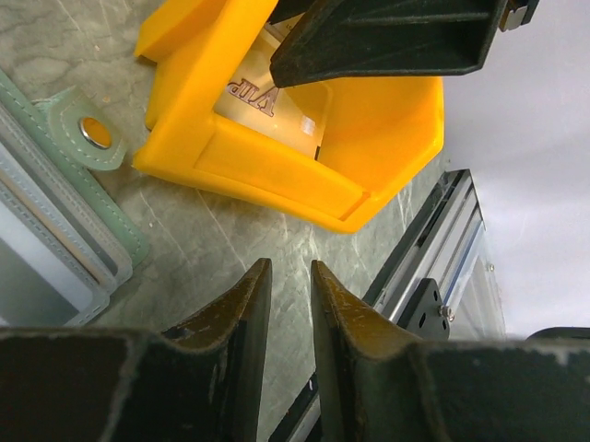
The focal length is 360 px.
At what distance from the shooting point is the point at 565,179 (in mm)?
400

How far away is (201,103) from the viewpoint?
0.11 m

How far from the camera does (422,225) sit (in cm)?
35.9

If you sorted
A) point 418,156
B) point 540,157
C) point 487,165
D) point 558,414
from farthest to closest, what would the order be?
point 487,165
point 540,157
point 418,156
point 558,414

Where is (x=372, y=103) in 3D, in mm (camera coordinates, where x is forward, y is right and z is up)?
(189, 41, 63)

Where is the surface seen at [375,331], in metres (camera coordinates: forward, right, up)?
(0.079, 0.018, -0.024)

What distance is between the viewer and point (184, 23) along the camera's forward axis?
0.12 meters

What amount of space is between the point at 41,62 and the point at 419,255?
31.4 centimetres

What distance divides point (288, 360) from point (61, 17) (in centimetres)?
18.2

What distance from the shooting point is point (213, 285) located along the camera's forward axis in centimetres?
16.5

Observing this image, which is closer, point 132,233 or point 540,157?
point 132,233

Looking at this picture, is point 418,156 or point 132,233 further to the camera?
point 418,156

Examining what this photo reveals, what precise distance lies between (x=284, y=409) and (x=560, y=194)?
40.4 centimetres

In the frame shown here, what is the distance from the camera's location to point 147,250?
141mm

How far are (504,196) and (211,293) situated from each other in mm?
421

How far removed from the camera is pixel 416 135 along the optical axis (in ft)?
0.56

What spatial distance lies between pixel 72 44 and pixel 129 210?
0.203ft

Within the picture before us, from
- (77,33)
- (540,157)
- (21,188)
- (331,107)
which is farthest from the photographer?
(540,157)

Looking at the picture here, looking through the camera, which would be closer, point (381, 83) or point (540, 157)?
point (381, 83)

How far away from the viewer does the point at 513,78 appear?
37.3 cm

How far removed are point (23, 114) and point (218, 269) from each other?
9.3cm

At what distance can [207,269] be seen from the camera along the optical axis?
163 mm

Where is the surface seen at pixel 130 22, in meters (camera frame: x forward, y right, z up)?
(0.143, -0.066, 0.081)
